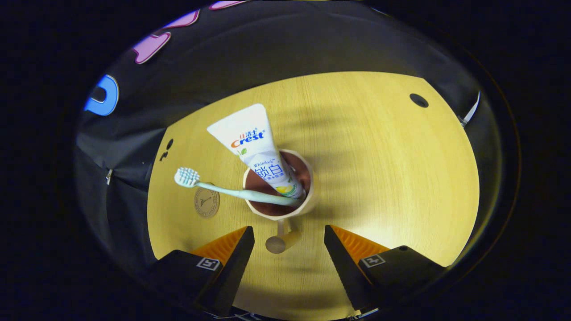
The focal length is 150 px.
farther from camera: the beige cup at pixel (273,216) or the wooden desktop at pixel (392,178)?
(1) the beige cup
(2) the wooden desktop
2
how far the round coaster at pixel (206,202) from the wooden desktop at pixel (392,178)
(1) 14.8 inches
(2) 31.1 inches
1
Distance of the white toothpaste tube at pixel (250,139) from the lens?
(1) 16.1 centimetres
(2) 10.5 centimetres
2
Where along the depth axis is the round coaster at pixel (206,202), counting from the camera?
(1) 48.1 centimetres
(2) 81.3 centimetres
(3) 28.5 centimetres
3
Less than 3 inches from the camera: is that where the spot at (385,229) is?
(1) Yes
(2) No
2
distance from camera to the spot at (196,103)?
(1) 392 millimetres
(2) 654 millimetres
1
